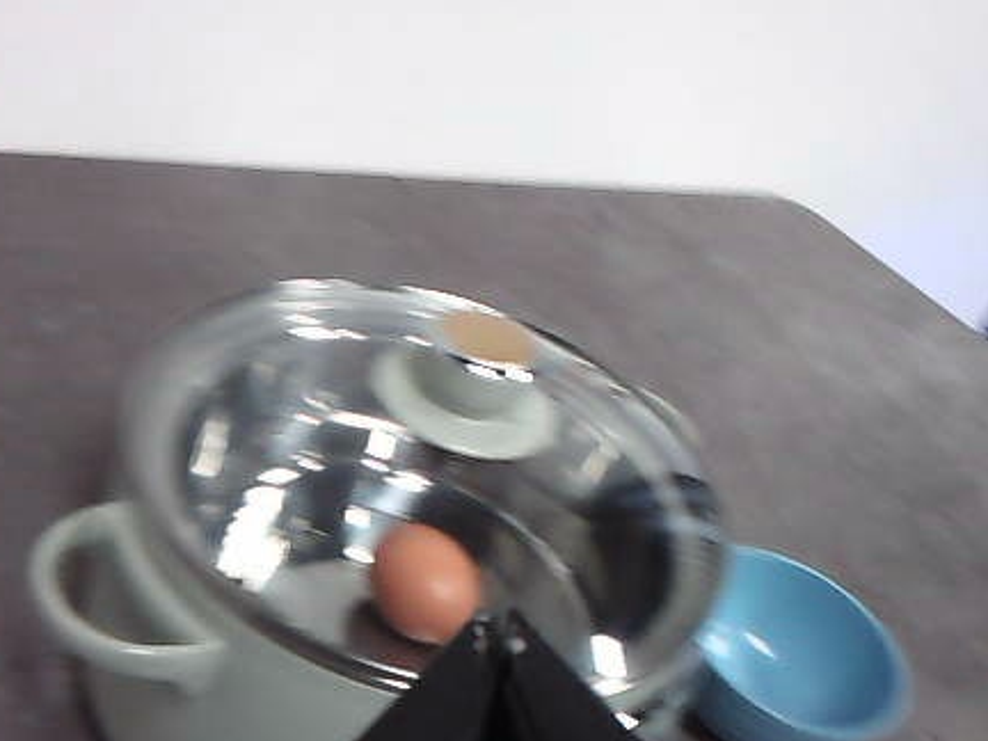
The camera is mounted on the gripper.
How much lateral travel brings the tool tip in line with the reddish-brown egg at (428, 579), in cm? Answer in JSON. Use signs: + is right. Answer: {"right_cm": -2.9}
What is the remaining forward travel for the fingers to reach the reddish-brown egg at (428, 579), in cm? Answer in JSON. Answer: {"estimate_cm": 27.8}
